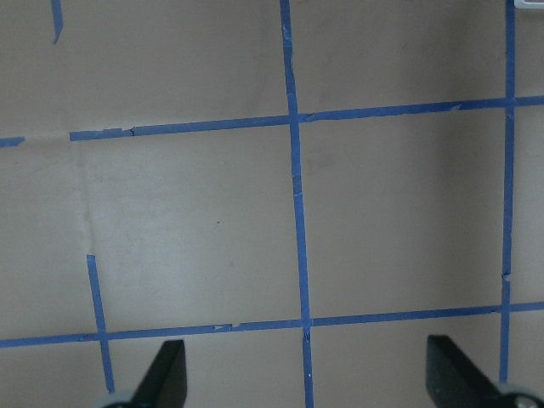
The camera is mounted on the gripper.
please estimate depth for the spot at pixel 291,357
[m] About 0.486 m
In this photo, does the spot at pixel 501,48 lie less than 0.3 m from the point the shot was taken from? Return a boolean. False
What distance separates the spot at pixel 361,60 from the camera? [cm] About 42.8 cm
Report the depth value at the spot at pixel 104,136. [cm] About 44.3 cm
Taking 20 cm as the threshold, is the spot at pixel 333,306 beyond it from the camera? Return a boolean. True
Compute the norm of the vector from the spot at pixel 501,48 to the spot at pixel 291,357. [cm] About 42.7 cm
